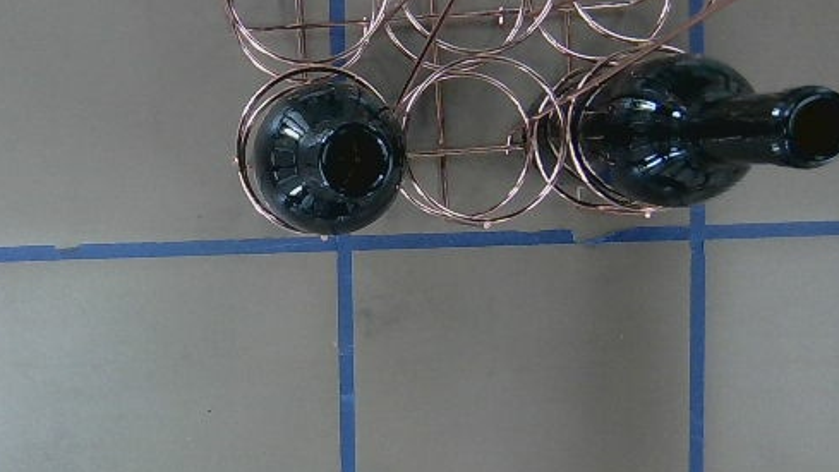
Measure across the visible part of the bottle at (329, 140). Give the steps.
True size ≈ 7.3 cm
Edges: (329, 78), (329, 232)
Apparent size = 232 - 78 = 154 px
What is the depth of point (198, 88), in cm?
51.8
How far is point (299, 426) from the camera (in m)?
0.533
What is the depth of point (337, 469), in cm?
53.6
